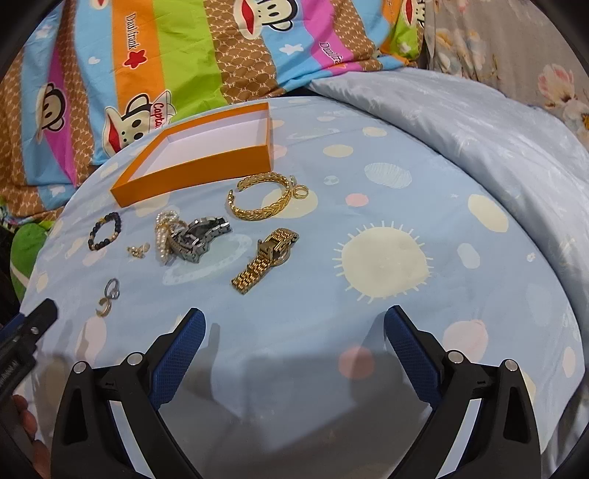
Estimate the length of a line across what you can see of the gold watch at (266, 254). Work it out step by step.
Physical span: about 5.7 cm
Opposite edges: (231, 283), (295, 232)
Span in the image = sqrt((295 - 231)^2 + (283 - 232)^2) = 82 px
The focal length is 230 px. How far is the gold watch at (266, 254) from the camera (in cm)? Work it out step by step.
Distance from the camera = focal length * physical span / span in the image = 230 * 5.7 / 82 = 16.0 cm
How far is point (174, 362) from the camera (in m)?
0.074
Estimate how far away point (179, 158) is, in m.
0.301
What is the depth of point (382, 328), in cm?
12.0
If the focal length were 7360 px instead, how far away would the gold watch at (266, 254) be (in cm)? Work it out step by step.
Distance from the camera = focal length * physical span / span in the image = 7360 * 5.7 / 82 = 511.6 cm
